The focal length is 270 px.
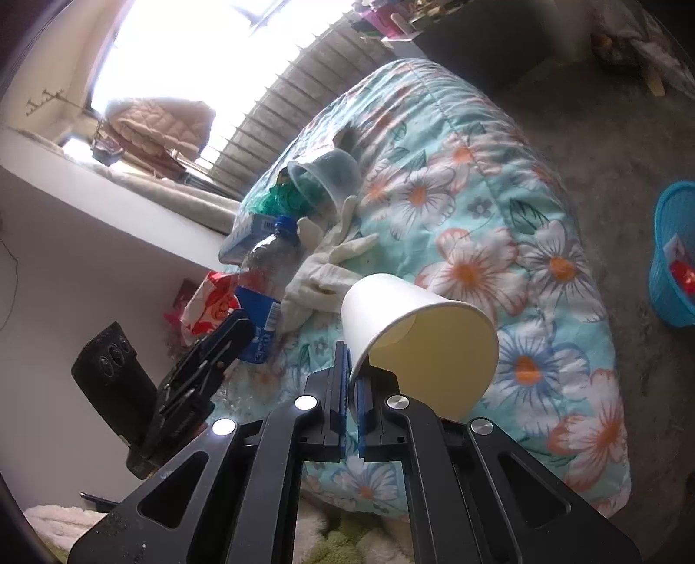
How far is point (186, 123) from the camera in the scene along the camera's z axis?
4.829 feet

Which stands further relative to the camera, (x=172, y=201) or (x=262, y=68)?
(x=262, y=68)

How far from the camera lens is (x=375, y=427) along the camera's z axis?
72mm

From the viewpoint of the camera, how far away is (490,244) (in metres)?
0.15

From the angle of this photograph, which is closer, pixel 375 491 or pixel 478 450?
pixel 478 450

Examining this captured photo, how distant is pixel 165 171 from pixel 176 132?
311mm

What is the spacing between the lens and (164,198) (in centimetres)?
126.5

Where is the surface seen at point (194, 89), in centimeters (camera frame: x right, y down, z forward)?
(-136.0, -165.4, 149.7)

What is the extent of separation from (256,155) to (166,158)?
943 millimetres

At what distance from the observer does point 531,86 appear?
0.59 metres

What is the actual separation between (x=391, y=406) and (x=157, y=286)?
1.50 m

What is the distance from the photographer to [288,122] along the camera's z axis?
80.23 inches

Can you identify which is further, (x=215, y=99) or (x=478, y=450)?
(x=215, y=99)

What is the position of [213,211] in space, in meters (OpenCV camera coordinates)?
(-0.879, -0.452, 1.445)

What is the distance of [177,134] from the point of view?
1.44 meters

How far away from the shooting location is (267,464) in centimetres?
5.2
